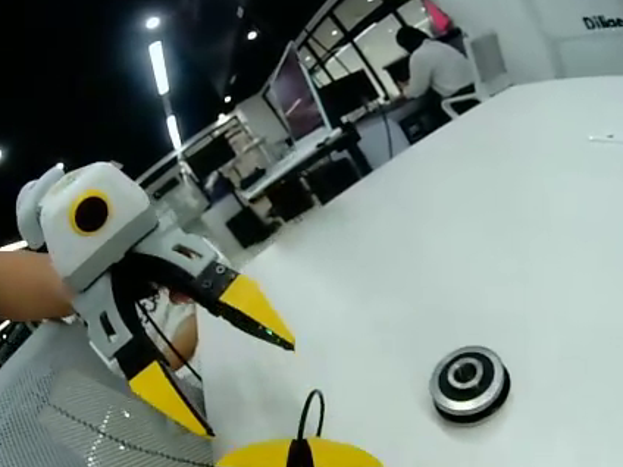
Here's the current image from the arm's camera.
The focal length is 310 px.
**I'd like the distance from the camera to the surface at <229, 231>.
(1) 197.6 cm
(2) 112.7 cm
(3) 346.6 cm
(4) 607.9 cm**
(3) 346.6 cm

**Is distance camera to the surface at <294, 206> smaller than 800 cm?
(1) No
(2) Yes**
(2) Yes

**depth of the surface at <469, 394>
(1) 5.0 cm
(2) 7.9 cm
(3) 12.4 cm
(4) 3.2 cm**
(3) 12.4 cm

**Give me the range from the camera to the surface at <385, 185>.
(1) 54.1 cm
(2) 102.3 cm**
(1) 54.1 cm

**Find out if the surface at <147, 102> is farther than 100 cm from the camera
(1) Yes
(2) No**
(1) Yes

